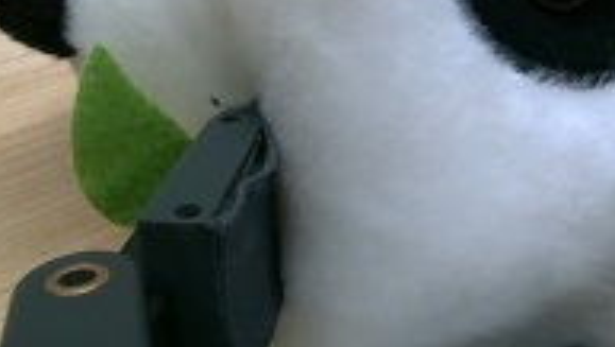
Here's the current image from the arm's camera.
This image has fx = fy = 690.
The distance between the lens and the point at (387, 49) is 7.3 centimeters.
The point at (202, 93) is at a depth of 9.7 centimeters.
Along the camera's viewing axis, the point at (607, 284) is 7.8 centimeters out.
The range from the camera to the point at (339, 1) is 7.4 centimeters.
The point at (202, 93) and the point at (387, 49) sit about 3.3 centimeters from each other.
From the point at (250, 269) to the point at (329, 332) it is 1.5 centimeters.
